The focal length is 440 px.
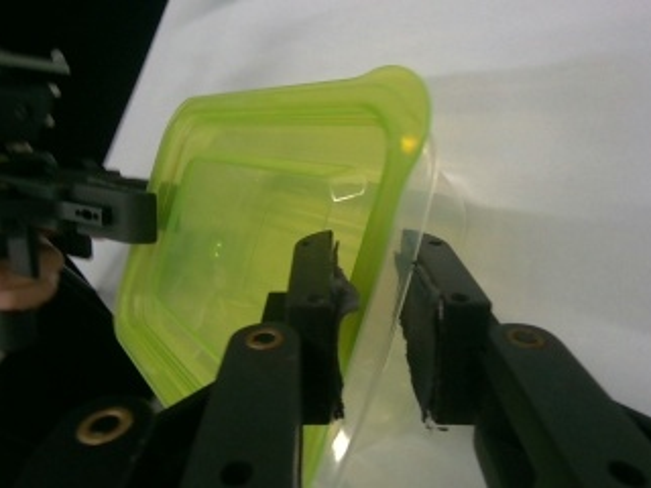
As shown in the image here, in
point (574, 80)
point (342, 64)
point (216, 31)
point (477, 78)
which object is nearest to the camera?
point (574, 80)

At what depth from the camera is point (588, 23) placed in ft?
0.424

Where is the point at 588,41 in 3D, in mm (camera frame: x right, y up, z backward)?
(77, 59, -128)

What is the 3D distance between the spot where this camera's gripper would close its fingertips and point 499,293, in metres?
0.043

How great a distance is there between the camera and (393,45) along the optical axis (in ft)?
0.628

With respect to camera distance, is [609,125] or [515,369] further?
[609,125]

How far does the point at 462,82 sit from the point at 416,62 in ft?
0.093

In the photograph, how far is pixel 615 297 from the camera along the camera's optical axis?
0.105m

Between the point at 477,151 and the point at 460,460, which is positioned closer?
the point at 460,460

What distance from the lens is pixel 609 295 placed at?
0.106 metres

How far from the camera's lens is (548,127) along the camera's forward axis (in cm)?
13.0

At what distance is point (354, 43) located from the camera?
212 millimetres

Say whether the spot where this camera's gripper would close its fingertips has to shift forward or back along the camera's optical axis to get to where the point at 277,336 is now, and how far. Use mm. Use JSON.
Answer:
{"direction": "back", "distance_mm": 45}

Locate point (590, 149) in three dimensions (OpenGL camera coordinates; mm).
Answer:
(72, 26, -119)

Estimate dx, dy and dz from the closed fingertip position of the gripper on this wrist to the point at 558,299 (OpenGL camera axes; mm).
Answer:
(51, -8, -3)

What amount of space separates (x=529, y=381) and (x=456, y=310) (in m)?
0.016

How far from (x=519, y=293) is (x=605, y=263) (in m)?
0.023

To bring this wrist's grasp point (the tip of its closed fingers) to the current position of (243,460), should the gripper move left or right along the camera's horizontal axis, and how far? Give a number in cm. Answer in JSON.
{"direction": "left", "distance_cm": 1.9}

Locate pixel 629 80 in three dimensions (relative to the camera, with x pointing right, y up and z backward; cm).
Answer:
(8.2, 4.4, -11.7)

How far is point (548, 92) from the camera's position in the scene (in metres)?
0.133

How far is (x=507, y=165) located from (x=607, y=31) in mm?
45

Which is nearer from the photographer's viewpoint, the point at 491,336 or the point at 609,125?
the point at 491,336

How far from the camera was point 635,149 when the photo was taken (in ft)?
0.365

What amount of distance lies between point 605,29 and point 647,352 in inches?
3.58

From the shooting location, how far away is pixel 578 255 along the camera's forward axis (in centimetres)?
11.4

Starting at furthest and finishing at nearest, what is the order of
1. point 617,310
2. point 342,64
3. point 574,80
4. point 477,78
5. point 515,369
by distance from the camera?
1. point 342,64
2. point 477,78
3. point 574,80
4. point 617,310
5. point 515,369

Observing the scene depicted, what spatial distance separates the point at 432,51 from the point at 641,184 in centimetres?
9.7
